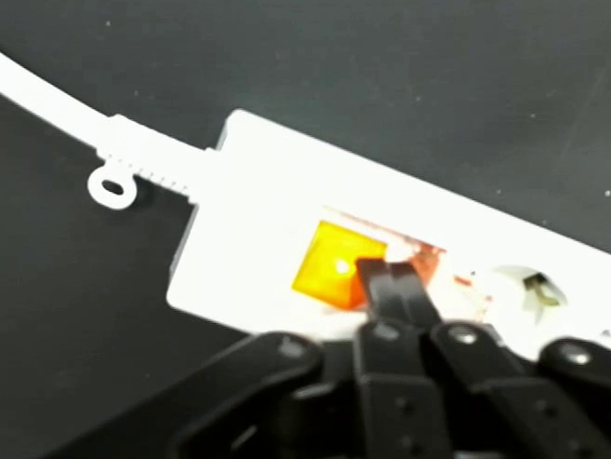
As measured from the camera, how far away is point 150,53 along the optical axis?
19.0 cm

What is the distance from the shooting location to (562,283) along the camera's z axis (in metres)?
0.180

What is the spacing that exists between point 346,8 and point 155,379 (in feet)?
0.430

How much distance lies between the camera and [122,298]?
213 millimetres

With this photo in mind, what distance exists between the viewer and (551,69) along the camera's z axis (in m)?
0.203

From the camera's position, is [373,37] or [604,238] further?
[604,238]

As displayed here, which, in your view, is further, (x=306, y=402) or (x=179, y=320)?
(x=179, y=320)

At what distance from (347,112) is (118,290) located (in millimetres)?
90

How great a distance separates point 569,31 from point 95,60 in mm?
135

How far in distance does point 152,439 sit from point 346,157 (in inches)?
4.61

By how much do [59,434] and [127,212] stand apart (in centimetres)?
8.3

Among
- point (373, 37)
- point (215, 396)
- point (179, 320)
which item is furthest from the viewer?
point (179, 320)

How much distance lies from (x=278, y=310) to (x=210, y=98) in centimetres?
6.5

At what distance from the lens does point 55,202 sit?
0.201m

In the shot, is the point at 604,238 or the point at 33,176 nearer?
the point at 33,176

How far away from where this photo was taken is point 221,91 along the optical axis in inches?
7.70

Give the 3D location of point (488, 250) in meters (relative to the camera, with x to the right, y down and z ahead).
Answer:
(0.047, 0.005, 0.178)

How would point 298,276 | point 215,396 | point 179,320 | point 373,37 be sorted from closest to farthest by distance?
point 215,396 < point 298,276 < point 373,37 < point 179,320

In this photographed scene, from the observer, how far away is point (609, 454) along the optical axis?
91 millimetres

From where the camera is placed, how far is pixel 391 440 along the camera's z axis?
0.091 meters

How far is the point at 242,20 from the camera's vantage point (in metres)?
0.190

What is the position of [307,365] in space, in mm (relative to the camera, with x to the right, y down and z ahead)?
(0, 23, 117)

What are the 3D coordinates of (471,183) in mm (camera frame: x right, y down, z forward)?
(50, -14, 212)
